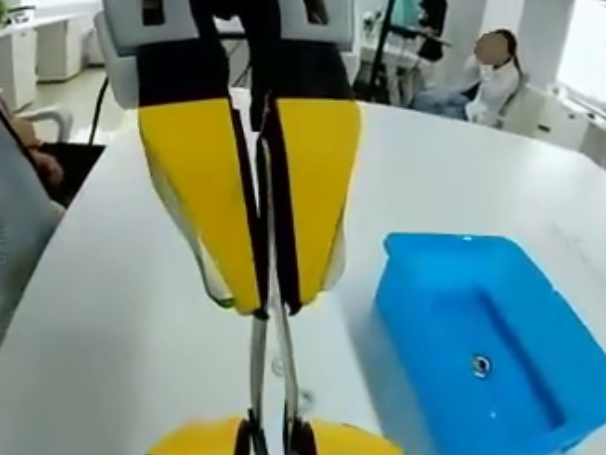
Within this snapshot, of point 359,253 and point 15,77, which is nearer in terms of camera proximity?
point 359,253

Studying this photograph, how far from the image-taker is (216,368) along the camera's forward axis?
0.682 ft

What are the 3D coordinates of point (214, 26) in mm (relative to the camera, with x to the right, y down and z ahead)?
(-24, -57, 99)

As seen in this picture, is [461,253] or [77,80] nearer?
[461,253]

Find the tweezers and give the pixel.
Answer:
(290, 370)

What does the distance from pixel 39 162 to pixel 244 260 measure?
925 mm

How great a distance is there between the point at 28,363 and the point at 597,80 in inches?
226.23

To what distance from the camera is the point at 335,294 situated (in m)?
0.28

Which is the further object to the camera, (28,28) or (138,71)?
(28,28)

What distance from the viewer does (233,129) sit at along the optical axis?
0.08 metres

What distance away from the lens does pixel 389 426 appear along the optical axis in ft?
0.63

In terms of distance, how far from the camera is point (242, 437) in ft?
0.29

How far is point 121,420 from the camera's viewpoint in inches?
6.51

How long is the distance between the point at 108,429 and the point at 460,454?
6.94 inches

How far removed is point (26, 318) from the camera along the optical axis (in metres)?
0.20

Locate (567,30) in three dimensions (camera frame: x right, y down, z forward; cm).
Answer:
(297.4, -221.4, 322.6)

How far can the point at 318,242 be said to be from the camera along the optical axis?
8.3cm

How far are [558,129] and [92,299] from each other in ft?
11.52

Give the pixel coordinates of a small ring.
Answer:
[480, 368]
